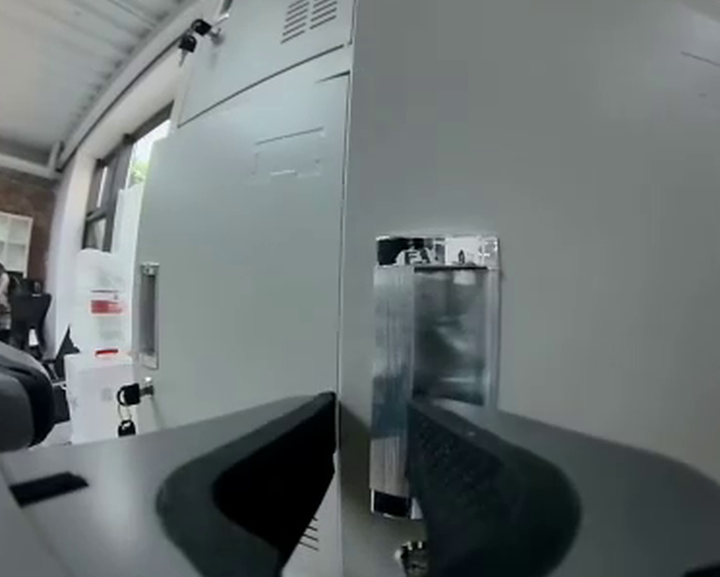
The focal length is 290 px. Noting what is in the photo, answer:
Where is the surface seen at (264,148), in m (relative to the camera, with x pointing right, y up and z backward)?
(-0.080, 0.113, -0.217)

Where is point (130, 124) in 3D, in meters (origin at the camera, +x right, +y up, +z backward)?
(-2.015, 1.343, -1.929)

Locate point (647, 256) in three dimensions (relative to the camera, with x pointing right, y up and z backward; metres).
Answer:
(0.138, 0.011, -0.104)

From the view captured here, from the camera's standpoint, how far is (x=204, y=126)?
258 mm

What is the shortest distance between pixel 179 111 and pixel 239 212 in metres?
0.231

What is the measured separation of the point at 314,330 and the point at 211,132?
0.223m

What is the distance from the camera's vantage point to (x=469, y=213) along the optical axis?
0.147m

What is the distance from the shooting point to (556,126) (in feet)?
0.402

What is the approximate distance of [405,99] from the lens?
0.537 feet

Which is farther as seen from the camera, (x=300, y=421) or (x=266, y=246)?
(x=266, y=246)

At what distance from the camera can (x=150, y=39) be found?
125.4 cm

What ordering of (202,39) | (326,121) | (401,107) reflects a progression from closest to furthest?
(401,107) < (326,121) < (202,39)

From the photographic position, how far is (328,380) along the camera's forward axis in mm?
188

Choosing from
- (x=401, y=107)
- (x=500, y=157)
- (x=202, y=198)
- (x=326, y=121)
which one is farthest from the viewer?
(x=202, y=198)

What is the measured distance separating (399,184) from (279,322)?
12.4 centimetres

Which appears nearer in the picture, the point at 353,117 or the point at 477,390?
the point at 477,390

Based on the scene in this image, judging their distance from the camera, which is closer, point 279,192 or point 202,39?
point 279,192

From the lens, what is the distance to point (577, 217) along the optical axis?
0.395 ft

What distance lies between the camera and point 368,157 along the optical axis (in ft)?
0.576

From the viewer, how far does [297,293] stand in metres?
0.199

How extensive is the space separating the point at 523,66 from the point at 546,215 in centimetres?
9.4

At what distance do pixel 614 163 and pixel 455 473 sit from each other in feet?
0.517

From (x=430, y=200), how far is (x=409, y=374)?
0.099 meters
